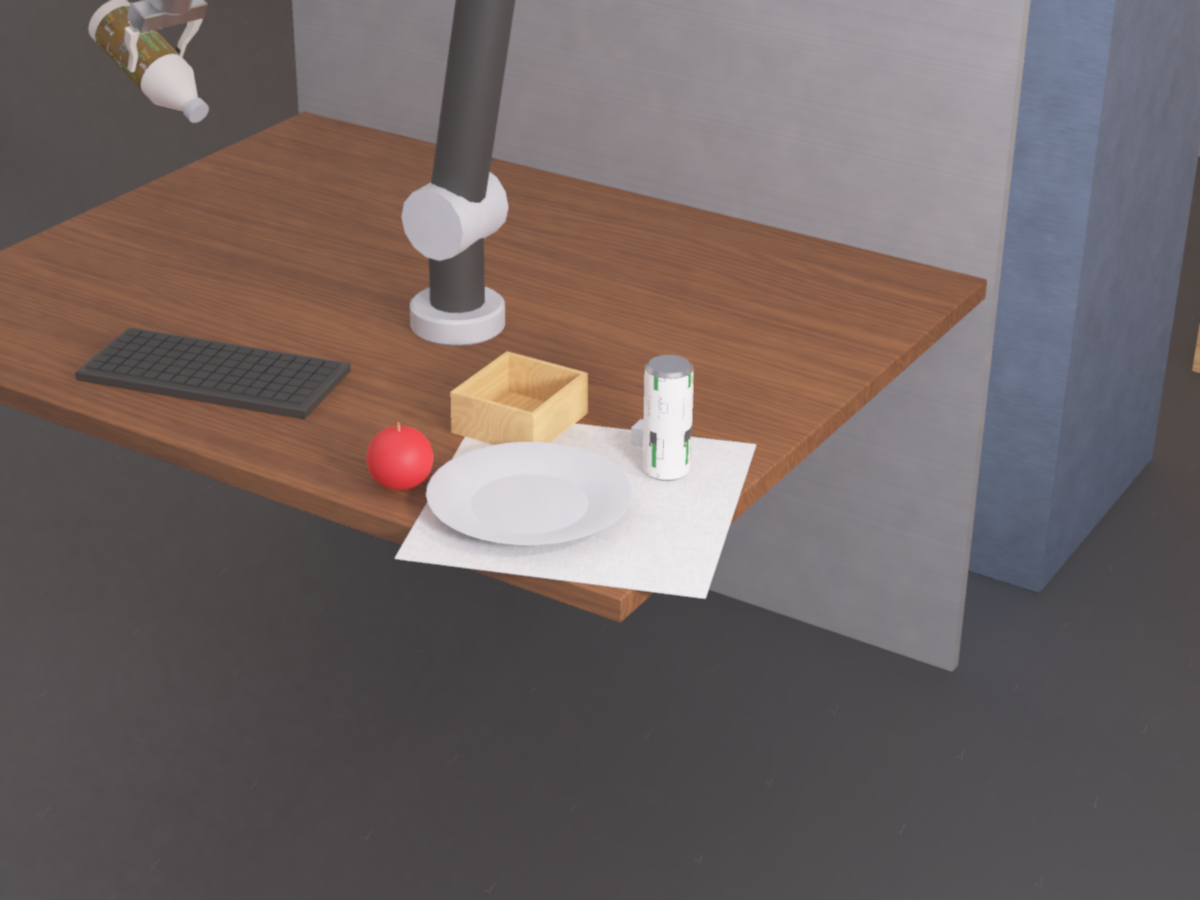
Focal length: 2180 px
the plate at (529, 493) range from camera ... 2.38 metres
the bottle at (152, 63) camera depth ... 2.81 metres
the bin at (519, 401) depth estimate ... 2.57 metres
the keyboard at (215, 372) distance from viewpoint ... 2.60 metres
